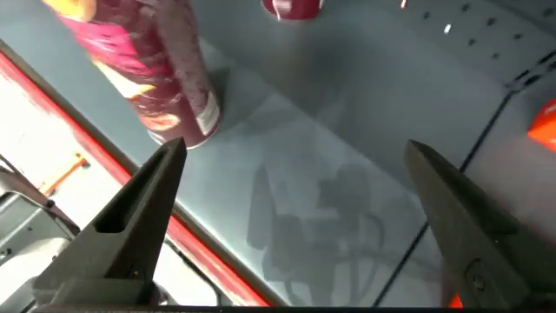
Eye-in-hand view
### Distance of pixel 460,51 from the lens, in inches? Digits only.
11.8

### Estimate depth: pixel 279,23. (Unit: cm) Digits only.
30.9

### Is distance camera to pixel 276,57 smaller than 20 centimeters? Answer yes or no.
No.

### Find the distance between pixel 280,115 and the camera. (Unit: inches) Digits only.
10.6

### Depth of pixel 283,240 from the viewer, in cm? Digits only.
22.8

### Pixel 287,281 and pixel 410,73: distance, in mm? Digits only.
238

